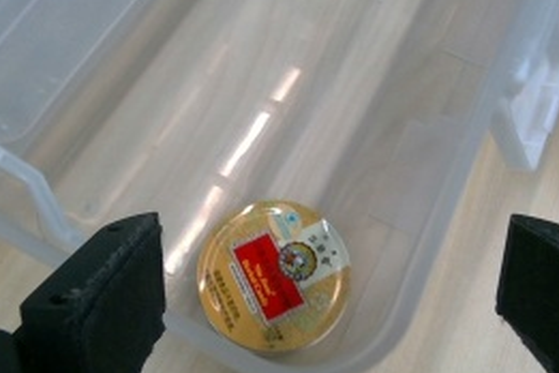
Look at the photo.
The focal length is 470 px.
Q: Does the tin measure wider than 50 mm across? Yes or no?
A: Yes
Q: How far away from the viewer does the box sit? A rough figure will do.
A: 251 mm
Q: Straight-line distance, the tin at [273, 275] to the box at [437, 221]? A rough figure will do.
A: 100 mm
